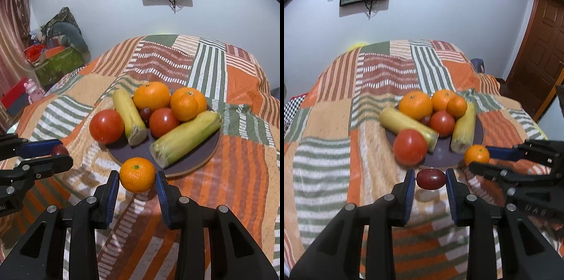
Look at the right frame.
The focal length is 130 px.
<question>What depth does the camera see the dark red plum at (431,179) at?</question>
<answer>110 millimetres</answer>
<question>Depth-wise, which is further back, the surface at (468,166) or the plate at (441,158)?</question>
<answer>the plate at (441,158)</answer>
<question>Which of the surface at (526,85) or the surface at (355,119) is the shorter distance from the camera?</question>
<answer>the surface at (355,119)</answer>
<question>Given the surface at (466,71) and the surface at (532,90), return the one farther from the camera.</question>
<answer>the surface at (532,90)</answer>
